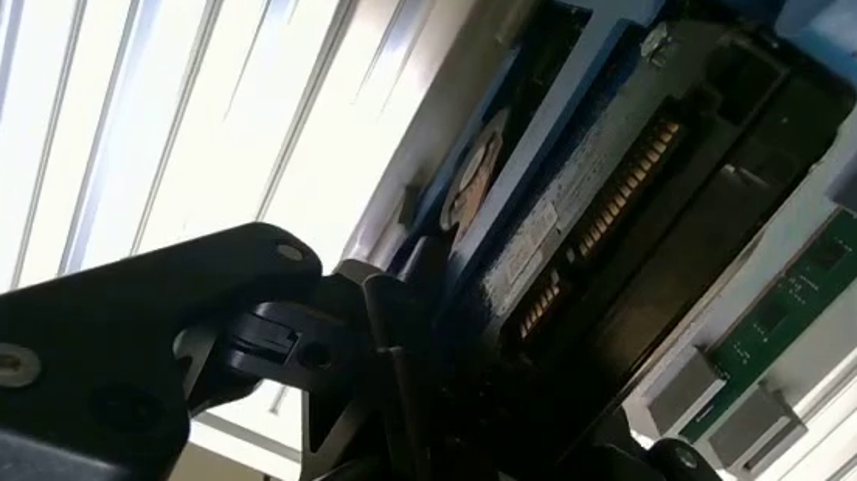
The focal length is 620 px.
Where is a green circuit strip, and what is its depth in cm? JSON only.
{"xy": [828, 261], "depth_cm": 22.9}
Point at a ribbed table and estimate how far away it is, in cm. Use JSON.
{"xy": [145, 90], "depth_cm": 21.9}
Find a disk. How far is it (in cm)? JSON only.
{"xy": [735, 154], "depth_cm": 8.1}
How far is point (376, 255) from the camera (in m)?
0.247
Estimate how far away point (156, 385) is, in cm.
7.3
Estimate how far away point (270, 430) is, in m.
0.289
